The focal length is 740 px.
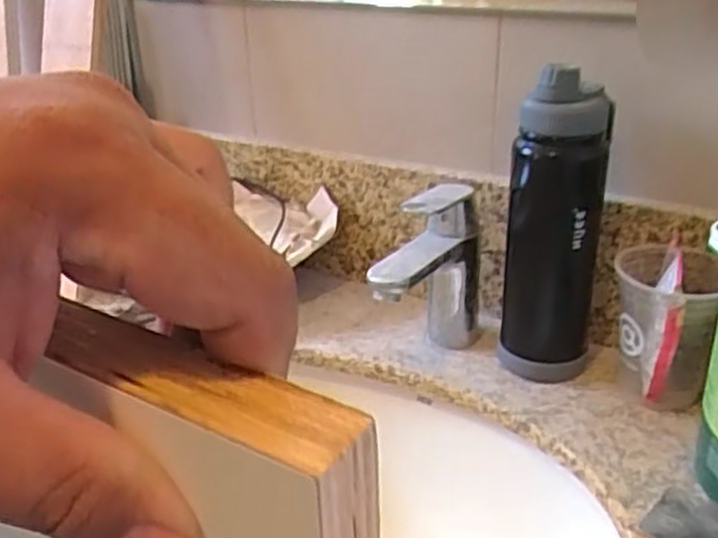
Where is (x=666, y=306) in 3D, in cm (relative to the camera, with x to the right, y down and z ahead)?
(24.1, 3.0, 57.9)

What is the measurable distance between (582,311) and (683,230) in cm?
11.0

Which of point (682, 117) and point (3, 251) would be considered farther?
point (682, 117)

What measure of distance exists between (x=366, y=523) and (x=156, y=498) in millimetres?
41

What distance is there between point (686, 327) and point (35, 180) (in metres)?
0.55

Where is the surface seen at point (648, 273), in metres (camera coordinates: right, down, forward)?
(0.256, 0.004, 0.652)

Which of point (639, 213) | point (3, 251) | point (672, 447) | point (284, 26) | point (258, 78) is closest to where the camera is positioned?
point (3, 251)

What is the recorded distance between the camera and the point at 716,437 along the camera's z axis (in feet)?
1.69

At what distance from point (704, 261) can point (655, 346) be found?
91 millimetres

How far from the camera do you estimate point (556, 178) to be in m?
0.61

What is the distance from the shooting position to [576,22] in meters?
0.67

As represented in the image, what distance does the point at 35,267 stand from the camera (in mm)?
131

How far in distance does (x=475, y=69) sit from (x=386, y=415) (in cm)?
37.4

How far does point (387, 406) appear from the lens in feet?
2.34

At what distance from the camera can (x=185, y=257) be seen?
13.7 cm

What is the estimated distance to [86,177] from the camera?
131 millimetres

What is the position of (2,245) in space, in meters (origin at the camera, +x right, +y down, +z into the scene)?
(-0.061, -0.004, 0.127)

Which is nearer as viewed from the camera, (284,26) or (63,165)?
(63,165)

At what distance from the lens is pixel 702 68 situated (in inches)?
22.91

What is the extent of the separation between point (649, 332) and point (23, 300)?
558 mm

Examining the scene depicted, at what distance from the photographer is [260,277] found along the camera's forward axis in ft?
0.47

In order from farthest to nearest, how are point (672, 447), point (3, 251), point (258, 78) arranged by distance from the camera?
point (258, 78), point (672, 447), point (3, 251)

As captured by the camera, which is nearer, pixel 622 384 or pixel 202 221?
pixel 202 221
